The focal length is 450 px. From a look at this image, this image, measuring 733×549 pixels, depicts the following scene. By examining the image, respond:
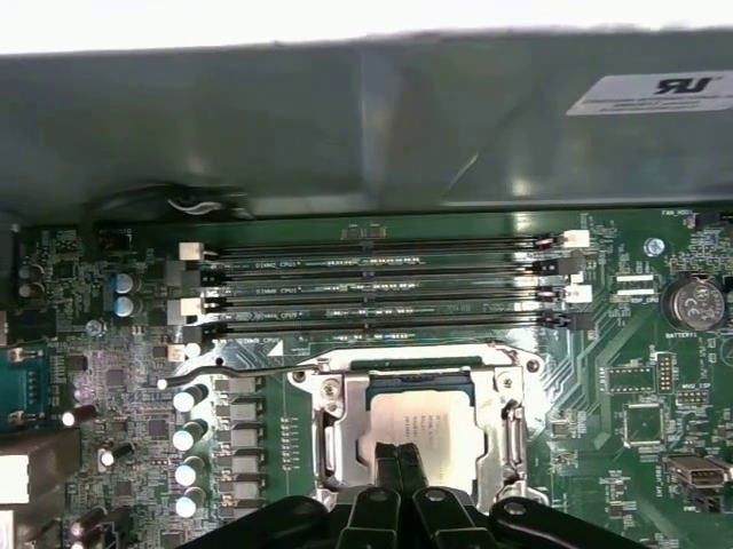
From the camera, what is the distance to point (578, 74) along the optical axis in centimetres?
7.0

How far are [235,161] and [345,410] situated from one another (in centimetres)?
10.2

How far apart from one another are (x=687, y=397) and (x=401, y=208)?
14.1 cm

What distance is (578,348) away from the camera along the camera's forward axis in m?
0.184

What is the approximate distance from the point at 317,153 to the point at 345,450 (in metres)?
0.114

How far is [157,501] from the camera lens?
0.181 m

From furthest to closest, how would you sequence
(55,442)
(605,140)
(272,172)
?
(55,442), (272,172), (605,140)

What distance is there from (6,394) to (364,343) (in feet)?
0.457

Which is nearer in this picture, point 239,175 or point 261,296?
point 239,175

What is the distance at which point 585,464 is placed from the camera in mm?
183

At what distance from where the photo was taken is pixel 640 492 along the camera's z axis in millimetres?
183

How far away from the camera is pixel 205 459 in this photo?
18.1cm

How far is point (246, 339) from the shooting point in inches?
7.17

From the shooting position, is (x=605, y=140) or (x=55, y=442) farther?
(x=55, y=442)

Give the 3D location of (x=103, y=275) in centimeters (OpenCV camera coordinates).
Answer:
(-10.7, -0.2, 18.3)

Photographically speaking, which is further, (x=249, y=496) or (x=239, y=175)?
(x=249, y=496)

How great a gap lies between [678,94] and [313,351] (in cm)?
14.3

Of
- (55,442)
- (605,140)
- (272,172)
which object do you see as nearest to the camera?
(605,140)

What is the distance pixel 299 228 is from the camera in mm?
183

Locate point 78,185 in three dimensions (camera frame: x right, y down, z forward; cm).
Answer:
(-8.7, -2.8, 13.5)

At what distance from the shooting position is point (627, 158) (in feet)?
0.391

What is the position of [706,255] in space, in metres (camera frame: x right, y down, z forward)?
(0.140, -0.010, 0.185)

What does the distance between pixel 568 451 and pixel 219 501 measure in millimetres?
143
